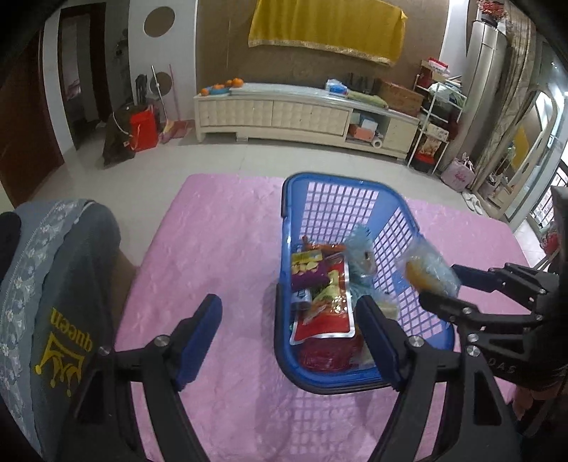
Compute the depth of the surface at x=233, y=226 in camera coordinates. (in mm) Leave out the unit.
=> 373
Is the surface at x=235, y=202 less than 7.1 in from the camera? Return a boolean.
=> False
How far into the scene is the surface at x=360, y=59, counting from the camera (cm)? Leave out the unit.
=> 120.4
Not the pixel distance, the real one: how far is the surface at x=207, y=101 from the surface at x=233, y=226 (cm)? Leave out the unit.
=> 132.5
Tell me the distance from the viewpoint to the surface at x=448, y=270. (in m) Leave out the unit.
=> 0.132
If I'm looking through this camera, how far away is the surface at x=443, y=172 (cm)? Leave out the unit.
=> 148.5
